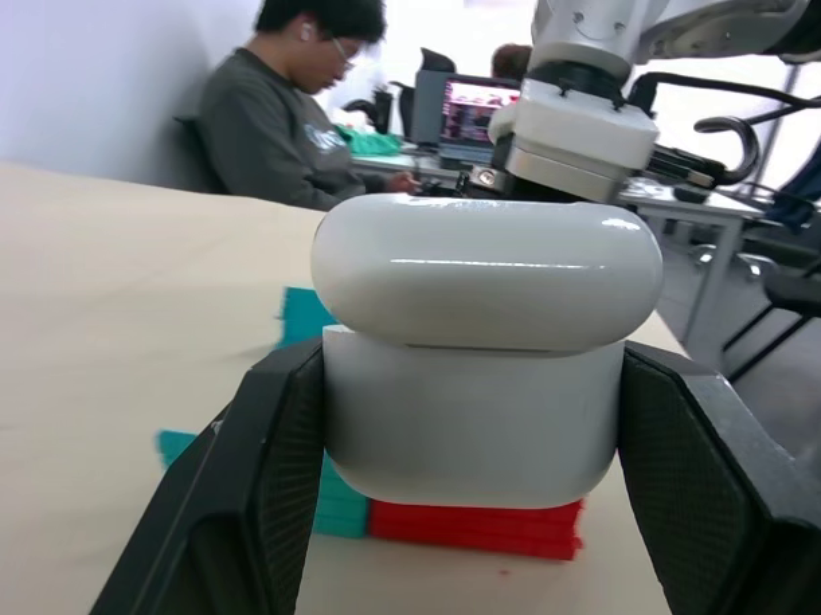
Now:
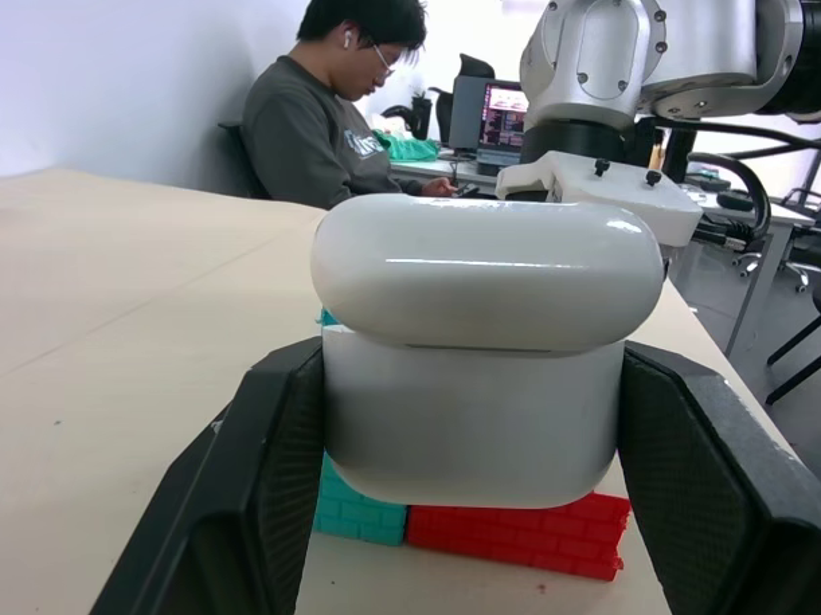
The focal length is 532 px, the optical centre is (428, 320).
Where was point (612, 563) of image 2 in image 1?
[570, 542]
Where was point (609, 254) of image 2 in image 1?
moved
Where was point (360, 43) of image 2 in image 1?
[320, 36]
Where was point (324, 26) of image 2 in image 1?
[282, 18]
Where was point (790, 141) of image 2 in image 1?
moved
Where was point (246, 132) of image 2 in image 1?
[203, 126]
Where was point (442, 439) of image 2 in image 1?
moved
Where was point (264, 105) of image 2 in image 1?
[220, 98]
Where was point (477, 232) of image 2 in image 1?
moved
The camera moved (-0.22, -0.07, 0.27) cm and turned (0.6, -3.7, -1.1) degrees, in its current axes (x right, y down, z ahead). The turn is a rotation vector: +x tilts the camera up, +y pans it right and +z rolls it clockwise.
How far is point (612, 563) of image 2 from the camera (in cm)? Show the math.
Match in image 1: (570, 542)
Lens distortion: small
With the camera's turn undone = (570, 542) rotated by (-0.6, 3.7, 1.1) degrees = (604, 556)
Parallax in x = 604 - 612 = -8 px, too small to triangulate
Estimated depth ≈ 18.3 cm
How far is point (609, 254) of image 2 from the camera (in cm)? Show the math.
Match in image 1: it moved, so can't triangulate
Estimated depth ≈ 7.5 cm
